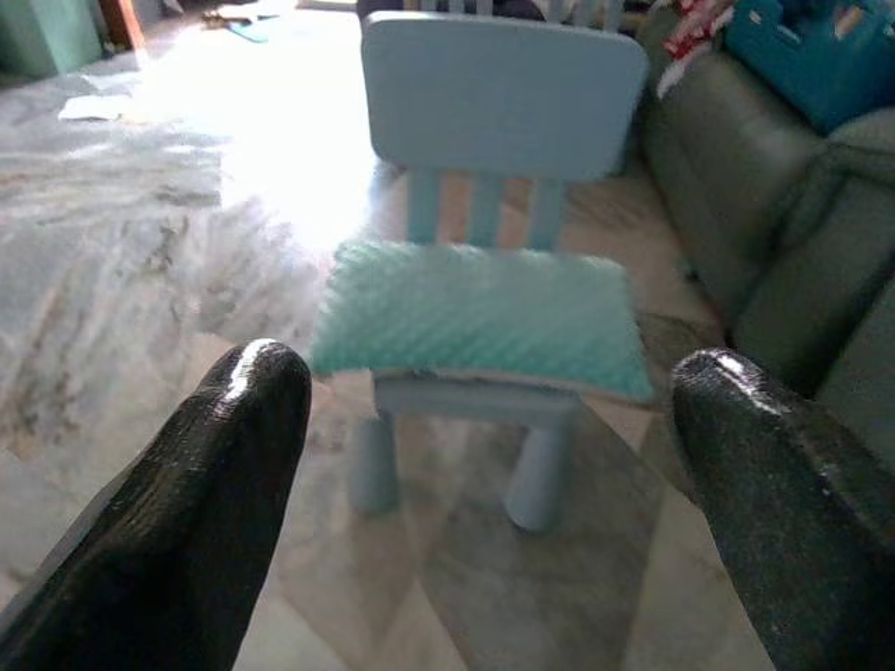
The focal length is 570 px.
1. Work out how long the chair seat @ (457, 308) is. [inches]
About 16 inches.
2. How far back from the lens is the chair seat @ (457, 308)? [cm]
About 73 centimetres.
